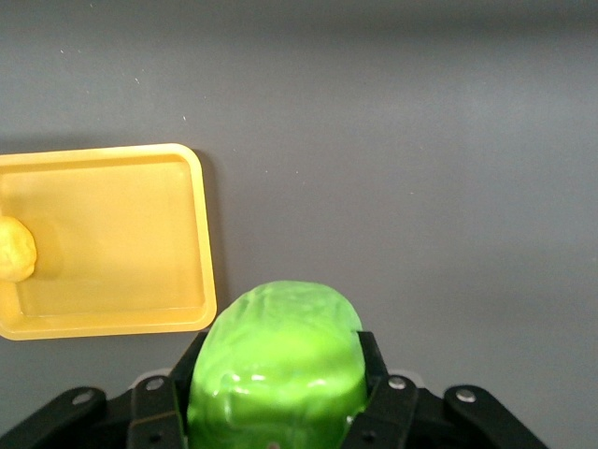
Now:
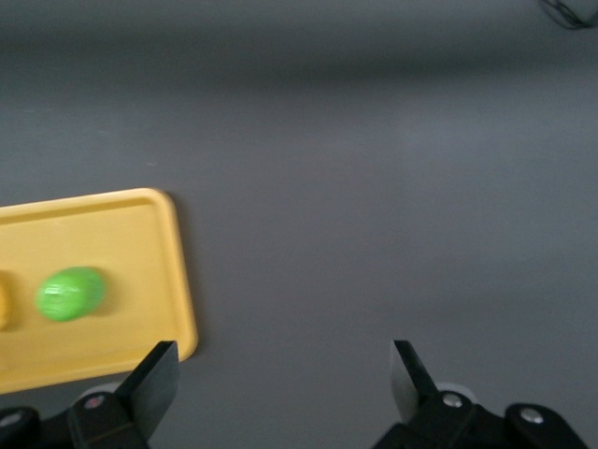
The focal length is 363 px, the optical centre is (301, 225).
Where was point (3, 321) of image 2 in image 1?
[31, 268]
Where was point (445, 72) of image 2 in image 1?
[530, 32]
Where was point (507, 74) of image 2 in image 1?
out of view
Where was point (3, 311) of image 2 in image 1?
[31, 259]
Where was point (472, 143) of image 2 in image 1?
[550, 121]
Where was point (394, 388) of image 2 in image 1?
on the gripper
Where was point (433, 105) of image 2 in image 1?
[509, 72]
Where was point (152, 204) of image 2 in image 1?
[183, 162]
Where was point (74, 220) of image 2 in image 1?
[103, 172]
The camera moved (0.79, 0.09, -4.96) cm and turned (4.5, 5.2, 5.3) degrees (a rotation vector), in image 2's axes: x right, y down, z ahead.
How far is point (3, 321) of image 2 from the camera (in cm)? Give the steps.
In image 1: (31, 268)
Lens distortion: small
Without the rotation = (31, 268) rotated by (-4.5, -5.2, -5.3) degrees = (-22, 331)
Parallax in x = -22 − 3 = -25 px
Pixels from centre = -22 − 301 = -323 px
Depth = (focal length × move right − pixels from centre × move ahead) / parallax = (363 × 0.79 − (-323) × (-4.96)) / (-25) = (286.77 − 1602.08) / (-25) = -1315.31 / (-25) = 52.6 cm
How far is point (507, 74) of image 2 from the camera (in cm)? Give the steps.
In image 1: out of view, so can't triangulate
Estimated depth ≈ 58.9 cm
